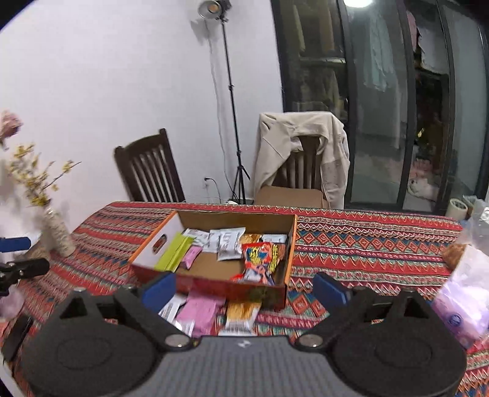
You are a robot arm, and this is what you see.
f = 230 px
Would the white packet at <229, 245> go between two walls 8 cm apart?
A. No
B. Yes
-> B
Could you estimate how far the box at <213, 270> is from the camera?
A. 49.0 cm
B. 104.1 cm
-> A
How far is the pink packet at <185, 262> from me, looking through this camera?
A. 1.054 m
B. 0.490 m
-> B
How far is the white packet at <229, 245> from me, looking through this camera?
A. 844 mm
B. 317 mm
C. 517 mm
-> C
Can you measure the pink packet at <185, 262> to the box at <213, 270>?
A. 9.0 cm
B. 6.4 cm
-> B
